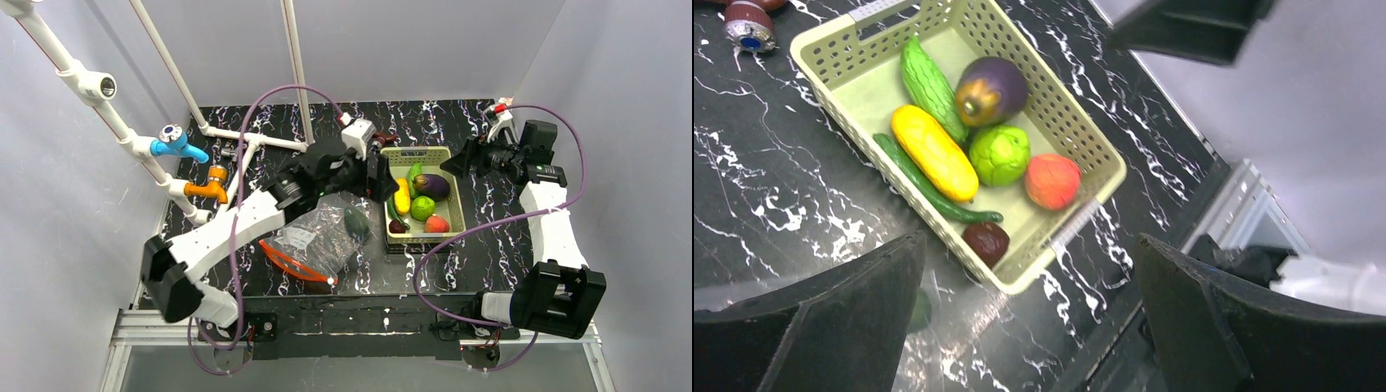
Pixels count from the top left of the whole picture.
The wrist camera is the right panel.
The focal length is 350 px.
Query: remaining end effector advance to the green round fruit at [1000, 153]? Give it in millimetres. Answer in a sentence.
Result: The forward offset of the green round fruit at [1000, 153] from the gripper's fingertips along the gripper's axis is 191 millimetres.
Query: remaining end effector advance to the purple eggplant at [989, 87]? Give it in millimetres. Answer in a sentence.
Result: The forward offset of the purple eggplant at [989, 87] from the gripper's fingertips along the gripper's axis is 204 millimetres.
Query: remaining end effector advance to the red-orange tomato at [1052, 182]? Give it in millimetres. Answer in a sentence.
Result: The forward offset of the red-orange tomato at [1052, 182] from the gripper's fingertips along the gripper's axis is 186 millimetres.
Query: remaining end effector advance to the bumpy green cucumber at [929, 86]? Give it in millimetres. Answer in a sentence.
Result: The forward offset of the bumpy green cucumber at [929, 86] from the gripper's fingertips along the gripper's axis is 252 millimetres.
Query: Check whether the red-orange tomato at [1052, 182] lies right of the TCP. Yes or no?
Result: yes
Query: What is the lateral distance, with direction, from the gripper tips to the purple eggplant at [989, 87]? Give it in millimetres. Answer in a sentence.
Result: Seen from the wrist camera, the purple eggplant at [989, 87] is offset from the fingertips by 39 millimetres to the left.
